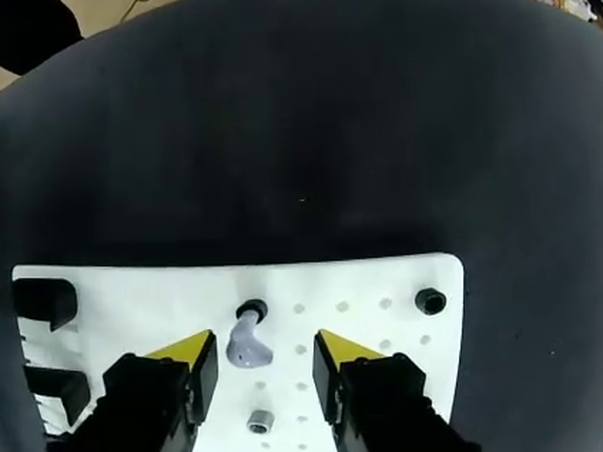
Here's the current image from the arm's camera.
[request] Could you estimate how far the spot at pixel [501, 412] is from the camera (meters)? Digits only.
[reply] 0.125
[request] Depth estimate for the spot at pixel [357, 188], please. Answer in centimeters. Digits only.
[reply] 14.1
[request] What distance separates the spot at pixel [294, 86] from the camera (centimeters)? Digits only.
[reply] 14.7
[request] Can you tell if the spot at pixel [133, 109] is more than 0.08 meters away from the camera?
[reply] Yes
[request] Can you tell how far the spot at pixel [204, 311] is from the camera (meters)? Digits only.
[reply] 0.136
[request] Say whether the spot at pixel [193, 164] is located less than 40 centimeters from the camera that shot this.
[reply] Yes
